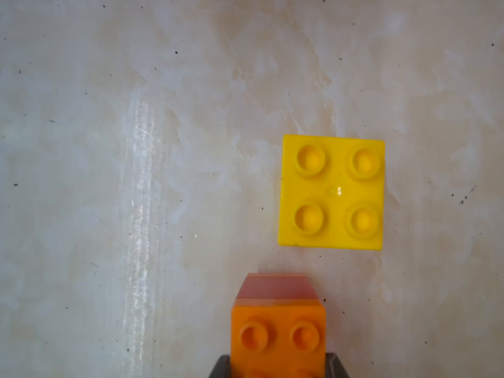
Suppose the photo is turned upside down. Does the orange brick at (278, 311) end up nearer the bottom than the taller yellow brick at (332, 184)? No.
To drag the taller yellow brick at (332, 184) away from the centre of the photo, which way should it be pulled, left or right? Right.
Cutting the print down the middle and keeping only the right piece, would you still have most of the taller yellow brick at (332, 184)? Yes.
